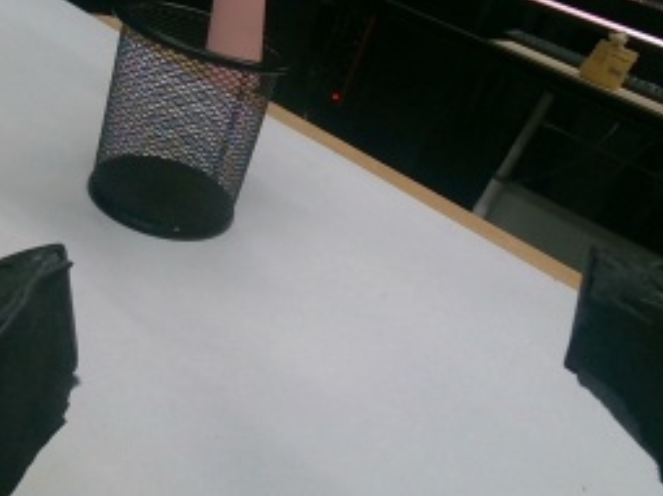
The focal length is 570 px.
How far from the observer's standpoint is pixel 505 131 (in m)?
1.68

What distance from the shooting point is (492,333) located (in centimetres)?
33.1

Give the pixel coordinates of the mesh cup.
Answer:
(178, 128)

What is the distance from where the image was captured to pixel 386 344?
0.928ft

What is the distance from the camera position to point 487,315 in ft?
1.14

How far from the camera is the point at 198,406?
20.4 cm

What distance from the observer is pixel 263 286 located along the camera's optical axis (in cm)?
28.3

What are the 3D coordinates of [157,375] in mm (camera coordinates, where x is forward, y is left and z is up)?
(208, 66, -48)

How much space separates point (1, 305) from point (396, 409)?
202mm

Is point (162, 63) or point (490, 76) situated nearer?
point (162, 63)

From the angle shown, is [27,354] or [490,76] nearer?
[27,354]

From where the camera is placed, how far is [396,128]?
184.1 centimetres

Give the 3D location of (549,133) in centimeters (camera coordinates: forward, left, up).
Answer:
(166.3, -61.4, 32.6)

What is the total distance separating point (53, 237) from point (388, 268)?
191mm

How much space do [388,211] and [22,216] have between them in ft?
0.83

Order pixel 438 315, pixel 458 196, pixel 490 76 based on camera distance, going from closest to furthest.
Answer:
pixel 438 315 → pixel 490 76 → pixel 458 196

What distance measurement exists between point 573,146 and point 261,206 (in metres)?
1.50

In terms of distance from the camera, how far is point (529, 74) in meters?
1.08
